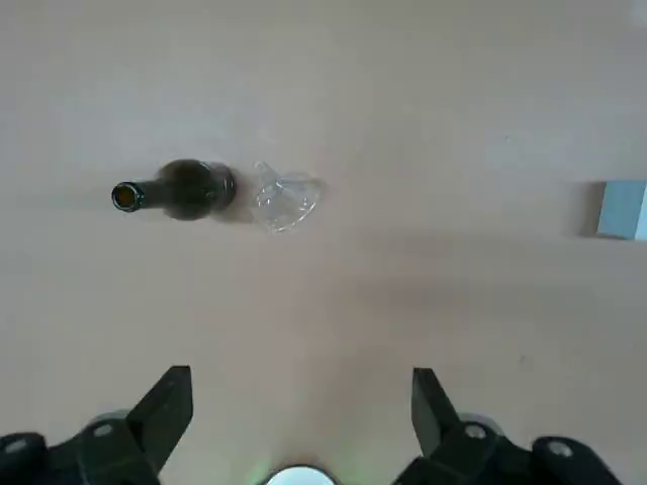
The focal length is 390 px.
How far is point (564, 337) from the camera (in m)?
0.705
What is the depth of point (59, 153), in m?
0.644
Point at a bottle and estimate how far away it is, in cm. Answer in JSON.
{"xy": [192, 189], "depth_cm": 49.8}
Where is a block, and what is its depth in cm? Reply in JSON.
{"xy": [623, 214], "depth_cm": 62.4}
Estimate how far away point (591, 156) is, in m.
0.650
